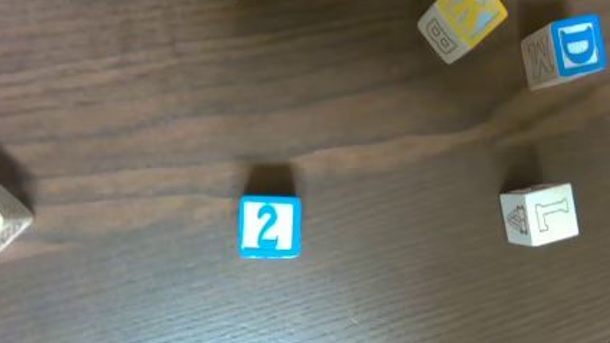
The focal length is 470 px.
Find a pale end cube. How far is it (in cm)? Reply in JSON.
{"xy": [561, 49], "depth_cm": 25.2}
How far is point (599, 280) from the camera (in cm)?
30.4
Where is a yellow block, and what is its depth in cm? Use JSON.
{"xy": [471, 7], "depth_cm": 23.9}
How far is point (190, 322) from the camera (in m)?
0.255
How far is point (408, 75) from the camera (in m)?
0.267
